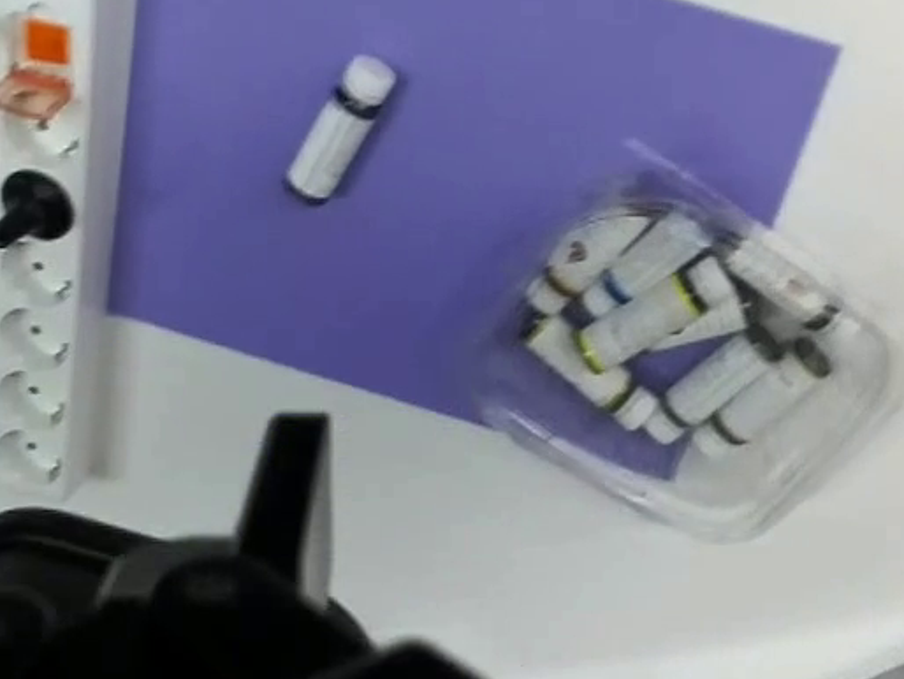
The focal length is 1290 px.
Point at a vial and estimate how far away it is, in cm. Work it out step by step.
Location: (370, 80)
Endpoints: (302, 197), (378, 60)
Span in pixels = √((378 - 302)² + (197 - 60)²) = 157 px
Physical span ≈ 7.8 cm
Depth = focal length · physical span / span in pixels = 1290 · 7.8 / 157 = 64.1 cm
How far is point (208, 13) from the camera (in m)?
0.624
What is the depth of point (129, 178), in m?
0.680
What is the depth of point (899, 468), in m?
0.682
